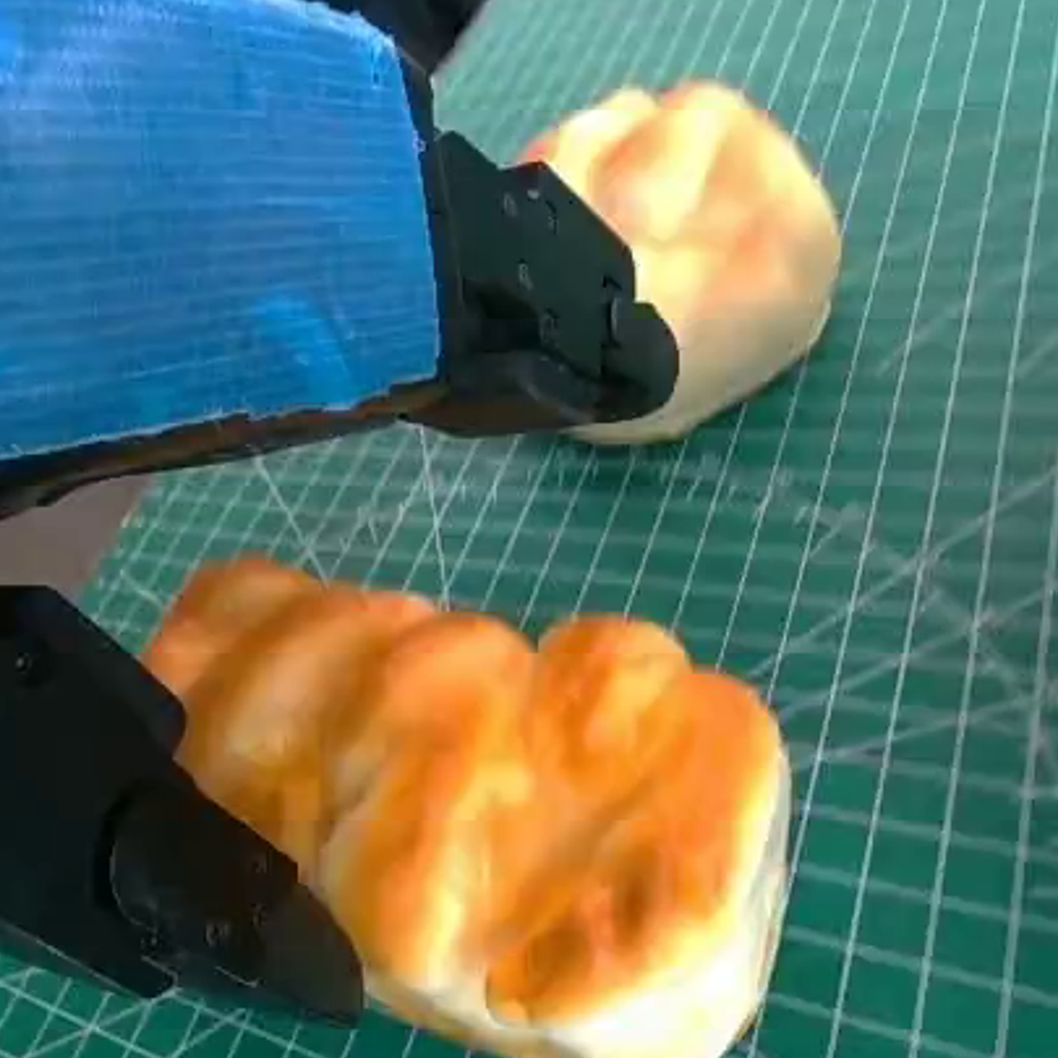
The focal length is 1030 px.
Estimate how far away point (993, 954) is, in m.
0.137
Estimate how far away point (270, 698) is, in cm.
14.5
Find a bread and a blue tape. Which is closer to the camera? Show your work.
Bread: pixel (698, 178), depth ≈ 19.5 cm
Blue tape: pixel (100, 189), depth ≈ 6.1 cm
Comparison: 6.1 < 19.5
Closer to the camera: blue tape
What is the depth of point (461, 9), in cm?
107.9
